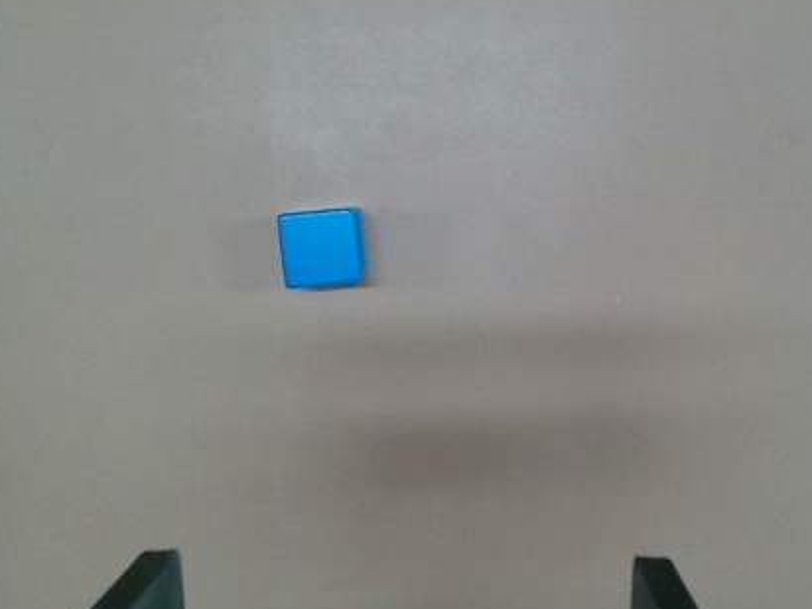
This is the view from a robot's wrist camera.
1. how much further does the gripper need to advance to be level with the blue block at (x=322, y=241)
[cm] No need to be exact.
35 centimeters.
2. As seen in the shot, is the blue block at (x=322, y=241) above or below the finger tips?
Above.
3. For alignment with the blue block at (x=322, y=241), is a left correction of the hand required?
Yes.
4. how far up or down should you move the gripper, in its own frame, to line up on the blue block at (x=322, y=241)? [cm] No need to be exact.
5 centimeters up.
